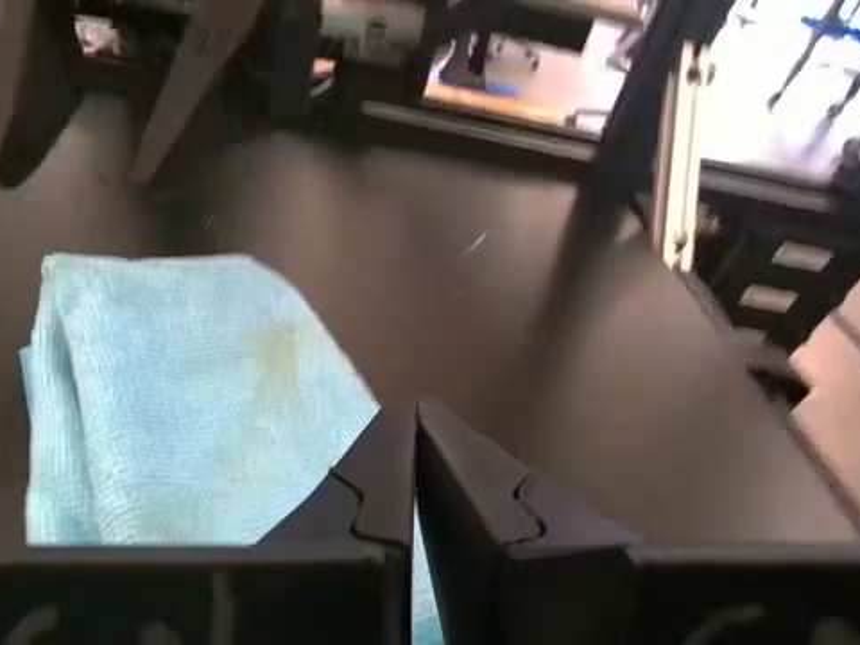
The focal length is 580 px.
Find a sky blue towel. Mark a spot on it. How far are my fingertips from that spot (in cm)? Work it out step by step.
Where the fingertips would meet: at (415, 429), depth ≈ 11.0 cm
Sky blue towel: at (196, 427), depth ≈ 18.4 cm
Ahead = object depth - fingertip depth = 18.4 - 11.0 = 7.4 cm
Right of the fingertips ≈ -6.2 cm
Down from the fingertips ≈ 1.2 cm
Total distance = √(ahead² + right² + down²) = √(7.4² + (-6.2)² + 1.2²) = 9.7 cm
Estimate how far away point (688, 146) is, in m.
0.38
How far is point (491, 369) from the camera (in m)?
0.24
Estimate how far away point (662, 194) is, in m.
0.38
